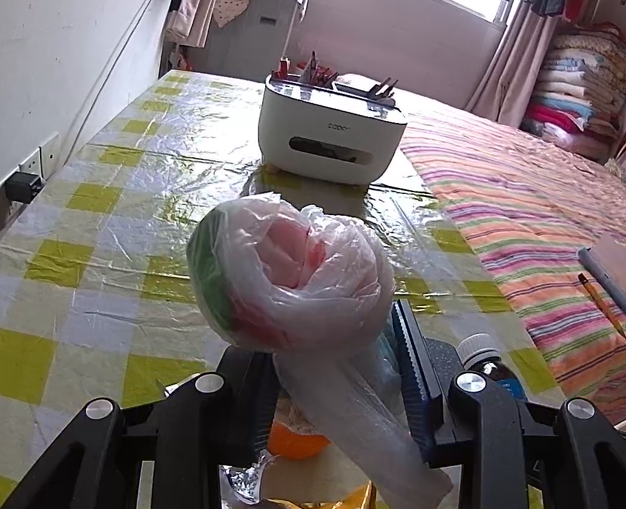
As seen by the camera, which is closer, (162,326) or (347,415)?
(347,415)

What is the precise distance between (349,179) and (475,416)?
1.530 ft

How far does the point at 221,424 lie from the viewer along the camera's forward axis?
0.072m

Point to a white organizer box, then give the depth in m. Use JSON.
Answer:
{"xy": [330, 129], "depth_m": 0.455}

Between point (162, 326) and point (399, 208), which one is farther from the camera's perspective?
point (399, 208)

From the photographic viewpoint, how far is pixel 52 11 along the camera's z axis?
18.58 inches

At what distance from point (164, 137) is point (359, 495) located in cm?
52.8

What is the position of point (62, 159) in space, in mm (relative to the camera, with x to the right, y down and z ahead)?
(-605, -210, 727)

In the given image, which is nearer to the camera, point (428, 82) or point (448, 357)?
point (448, 357)

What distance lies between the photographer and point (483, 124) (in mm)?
1310

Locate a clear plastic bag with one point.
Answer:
(287, 274)

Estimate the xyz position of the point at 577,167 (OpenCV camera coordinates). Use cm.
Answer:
(120.6, -37.6, 135.7)

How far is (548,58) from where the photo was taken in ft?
7.274

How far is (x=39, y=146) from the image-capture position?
23.67 inches

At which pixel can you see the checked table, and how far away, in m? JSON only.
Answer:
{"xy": [51, 305], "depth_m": 0.242}

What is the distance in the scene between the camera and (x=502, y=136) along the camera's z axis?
1239 mm

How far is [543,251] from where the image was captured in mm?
522

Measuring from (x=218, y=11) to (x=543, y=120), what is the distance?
91.97 inches

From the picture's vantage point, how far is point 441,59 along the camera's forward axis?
8.026 ft

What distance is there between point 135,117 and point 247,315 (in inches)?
24.01

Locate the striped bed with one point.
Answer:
(578,220)
